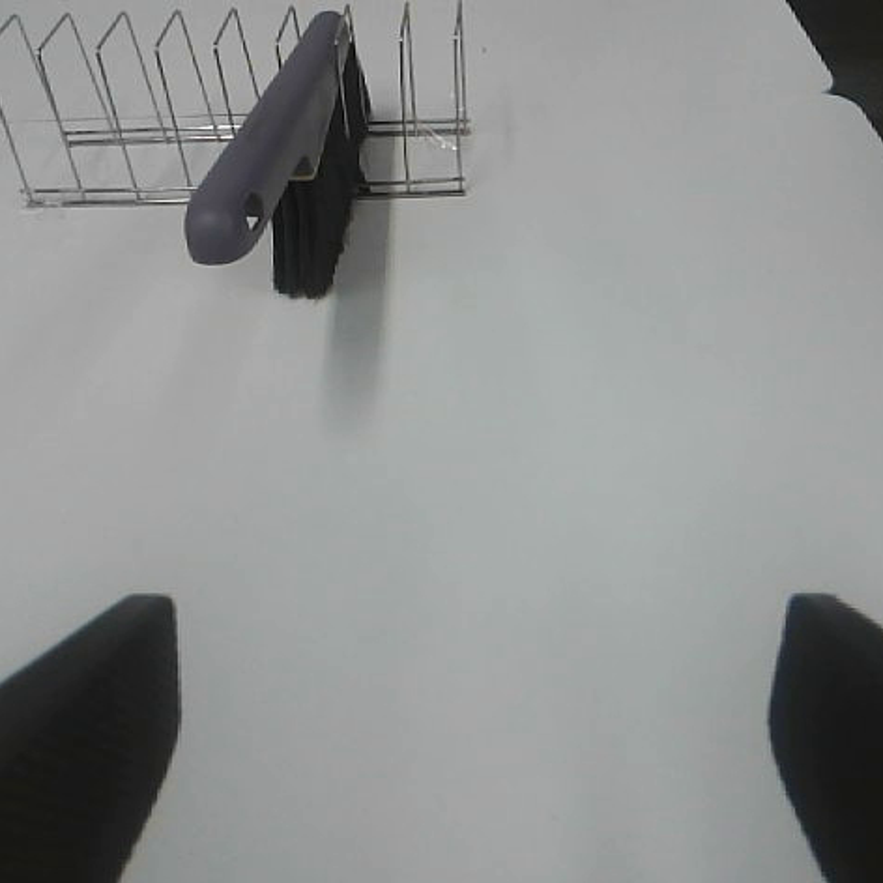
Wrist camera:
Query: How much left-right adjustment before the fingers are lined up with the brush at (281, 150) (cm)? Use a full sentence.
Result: Laterally, the brush at (281, 150) lies away from the gripper tips by 8.6 centimetres to the left.
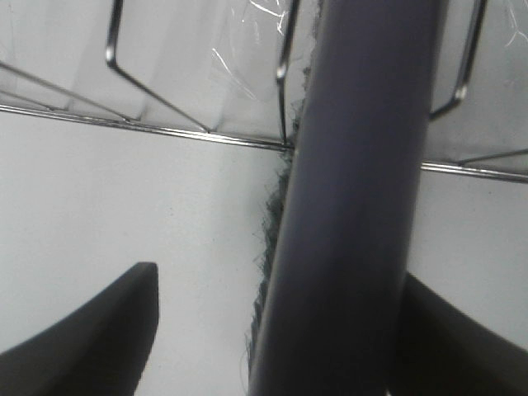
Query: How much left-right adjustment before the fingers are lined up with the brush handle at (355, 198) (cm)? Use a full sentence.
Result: Laterally, the brush handle at (355, 198) lies away from the gripper tips by 2.1 centimetres to the right.
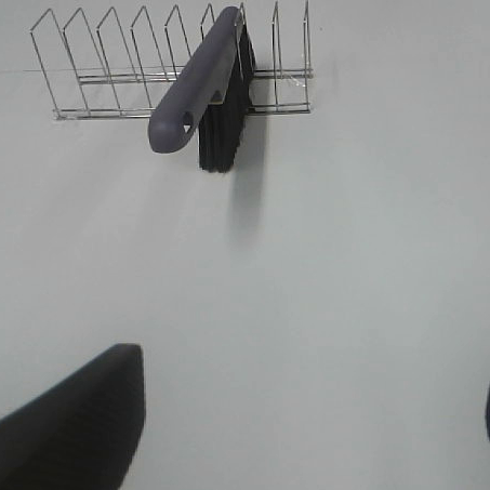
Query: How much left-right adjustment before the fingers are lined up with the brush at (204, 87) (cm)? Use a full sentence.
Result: Laterally, the brush at (204, 87) lies away from the gripper tips by 8.6 centimetres to the left.
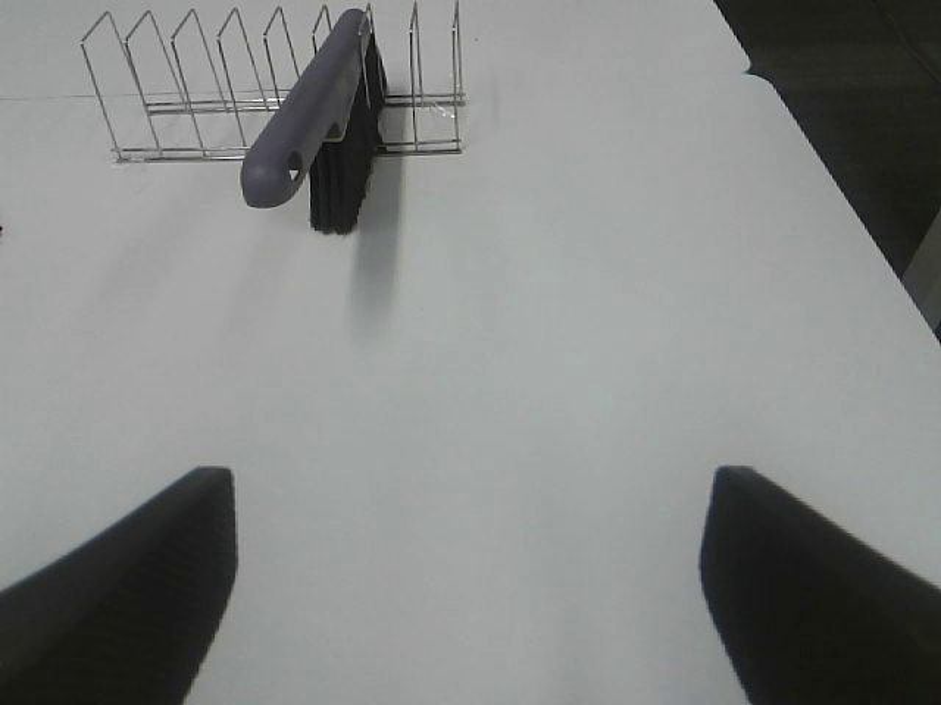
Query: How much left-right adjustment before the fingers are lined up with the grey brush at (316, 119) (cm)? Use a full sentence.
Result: Laterally, the grey brush at (316, 119) lies away from the gripper tips by 8.6 centimetres to the left.
